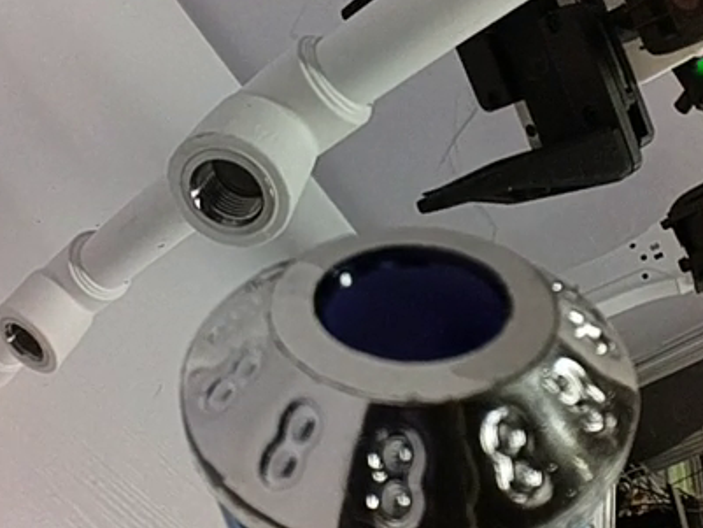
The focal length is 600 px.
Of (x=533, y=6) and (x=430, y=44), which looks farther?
(x=533, y=6)

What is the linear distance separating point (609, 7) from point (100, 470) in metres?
0.42

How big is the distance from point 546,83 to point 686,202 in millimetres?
345

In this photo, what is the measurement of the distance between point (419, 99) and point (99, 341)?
1.514 feet

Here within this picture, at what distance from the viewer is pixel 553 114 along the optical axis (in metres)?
0.22

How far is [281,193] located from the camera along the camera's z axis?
166 mm

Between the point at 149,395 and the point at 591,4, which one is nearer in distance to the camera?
the point at 591,4

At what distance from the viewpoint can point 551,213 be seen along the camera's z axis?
28.44 inches

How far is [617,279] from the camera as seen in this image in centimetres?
52.6

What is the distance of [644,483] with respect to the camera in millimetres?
2593

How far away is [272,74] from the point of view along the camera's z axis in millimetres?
176

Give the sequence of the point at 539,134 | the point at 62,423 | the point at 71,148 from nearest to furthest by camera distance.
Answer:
the point at 539,134 → the point at 62,423 → the point at 71,148

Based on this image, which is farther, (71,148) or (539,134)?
(71,148)

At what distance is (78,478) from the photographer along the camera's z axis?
0.38 meters

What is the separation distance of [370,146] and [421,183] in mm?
80

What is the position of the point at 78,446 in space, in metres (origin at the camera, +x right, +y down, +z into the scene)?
(-0.195, 0.133, 0.386)

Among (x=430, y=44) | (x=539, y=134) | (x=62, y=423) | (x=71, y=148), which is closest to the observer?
(x=430, y=44)

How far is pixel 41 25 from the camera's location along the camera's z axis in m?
0.51

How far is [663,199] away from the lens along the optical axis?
667 millimetres

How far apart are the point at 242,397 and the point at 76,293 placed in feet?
0.71

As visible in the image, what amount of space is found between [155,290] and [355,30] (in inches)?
15.37

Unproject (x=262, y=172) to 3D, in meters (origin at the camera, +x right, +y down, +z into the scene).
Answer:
(-0.025, -0.025, 0.163)

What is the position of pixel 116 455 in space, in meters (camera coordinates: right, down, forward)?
(-0.174, 0.143, 0.406)
